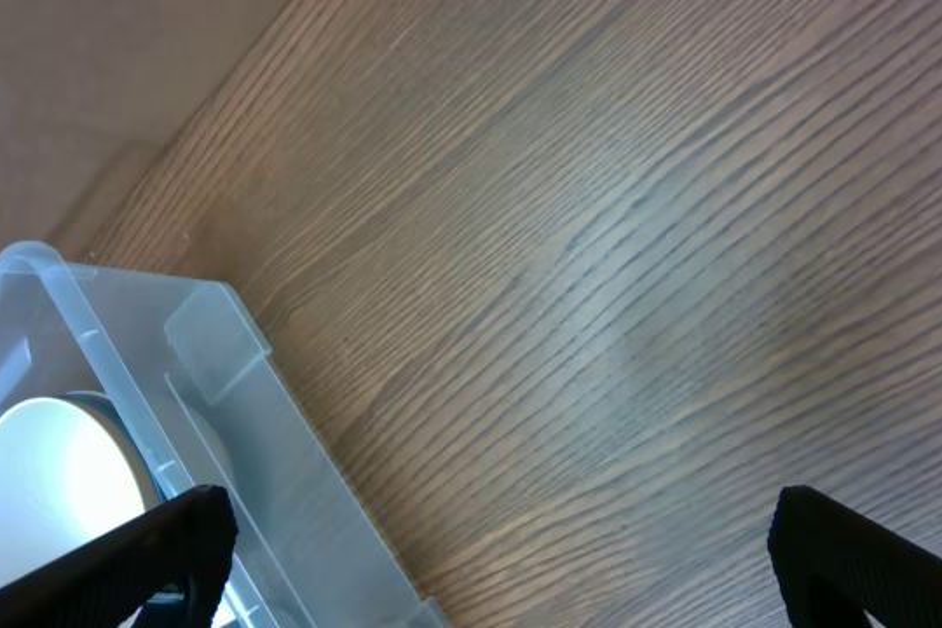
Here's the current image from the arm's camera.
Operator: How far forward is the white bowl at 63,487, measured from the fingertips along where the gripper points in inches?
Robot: Roughly 8.9 inches.
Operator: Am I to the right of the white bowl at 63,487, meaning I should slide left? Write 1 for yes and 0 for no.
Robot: 1
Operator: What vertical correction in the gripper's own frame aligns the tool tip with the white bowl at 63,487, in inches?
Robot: Down: 7.9 inches.
